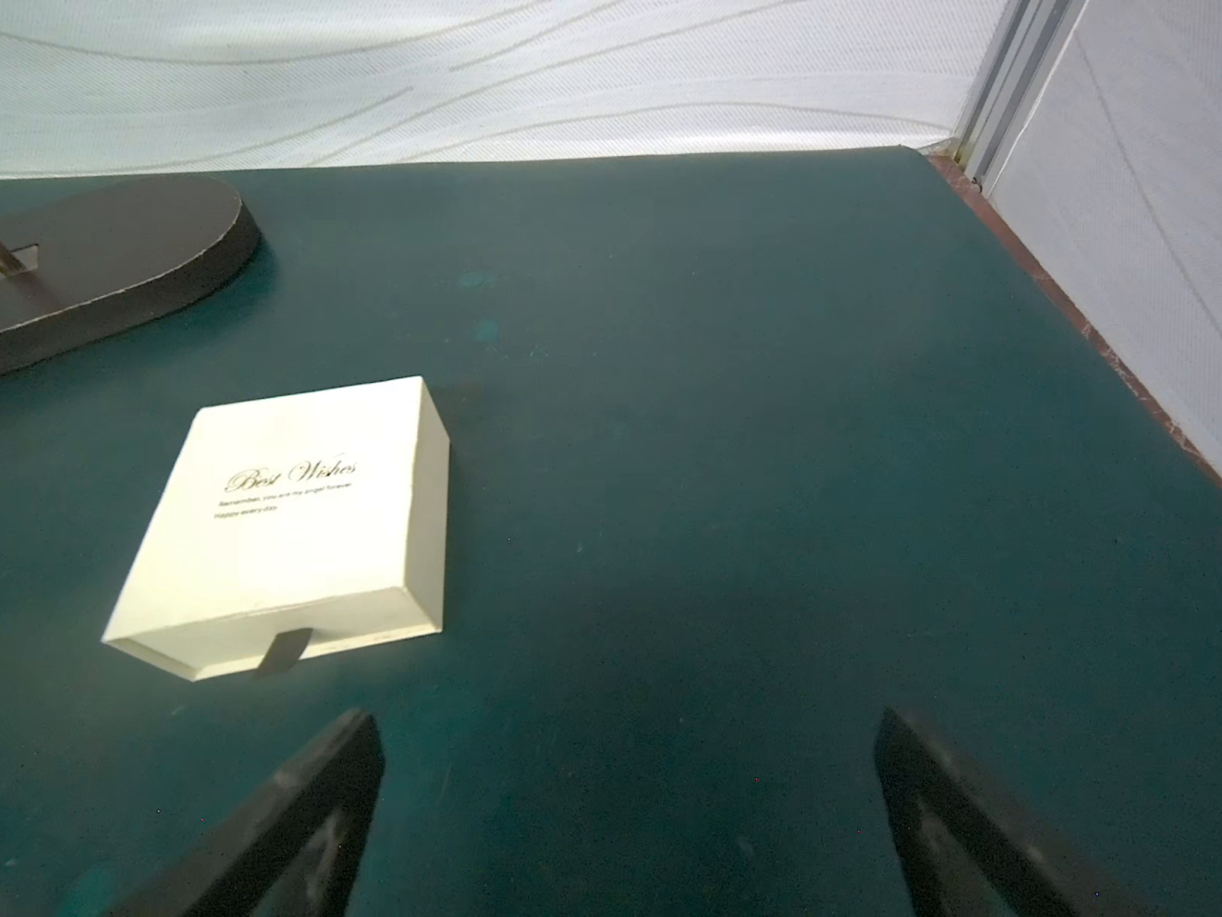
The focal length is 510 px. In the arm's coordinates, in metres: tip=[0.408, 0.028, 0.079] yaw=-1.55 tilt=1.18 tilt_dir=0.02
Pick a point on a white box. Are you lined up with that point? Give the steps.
White box: at (296, 533)
Going straight down, the gripper lands at: (617, 810)
Error right in the picture ≈ -0.101 m
Error up in the picture ≈ 0.062 m
Picture right, in the arm's axes = (cos(yaw), sin(yaw)) = (cos(-1.55), sin(-1.55)) = (0.021, -1.000)
Picture up, in the arm's axes = (-sin(yaw), cos(yaw)) = (1.000, 0.021)
Move = error right × picture right + error up × picture up = -0.101 × (0.021, -1.000) + 0.062 × (1.000, 0.021) = (0.060, 0.102) m
Target = tip + move = (0.408, 0.028) + (0.060, 0.102) = (0.468, 0.130) m
Length of the move = √(0.060² + 0.102²) = 0.118 m
Lined up (within 0.02 m)? 0.118 ≥ 0.02, so no
